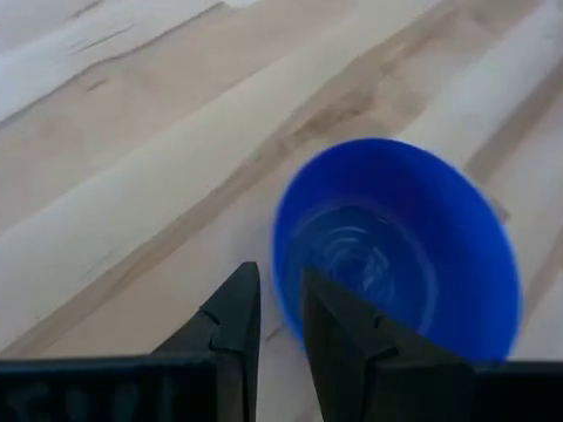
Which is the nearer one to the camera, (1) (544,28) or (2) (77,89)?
(2) (77,89)

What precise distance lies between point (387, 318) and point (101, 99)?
0.19 meters

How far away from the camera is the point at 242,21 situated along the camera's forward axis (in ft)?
0.82

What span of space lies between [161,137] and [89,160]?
0.04 metres

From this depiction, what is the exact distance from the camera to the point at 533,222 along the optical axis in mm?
261

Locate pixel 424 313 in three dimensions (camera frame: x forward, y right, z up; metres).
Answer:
(0.210, 0.076, -0.055)

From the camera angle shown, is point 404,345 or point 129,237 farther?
point 129,237

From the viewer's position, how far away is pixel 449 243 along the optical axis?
208 mm

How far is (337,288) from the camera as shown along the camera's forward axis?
0.293 ft

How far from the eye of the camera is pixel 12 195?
0.17 meters

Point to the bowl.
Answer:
(400, 258)

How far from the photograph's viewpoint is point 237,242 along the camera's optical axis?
19.6cm

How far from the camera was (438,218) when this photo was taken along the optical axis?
0.683 ft

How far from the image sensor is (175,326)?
0.17 m

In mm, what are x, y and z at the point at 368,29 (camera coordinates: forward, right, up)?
(281, 62, 131)

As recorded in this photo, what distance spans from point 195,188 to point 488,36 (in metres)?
0.27

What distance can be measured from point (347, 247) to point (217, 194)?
7.7cm
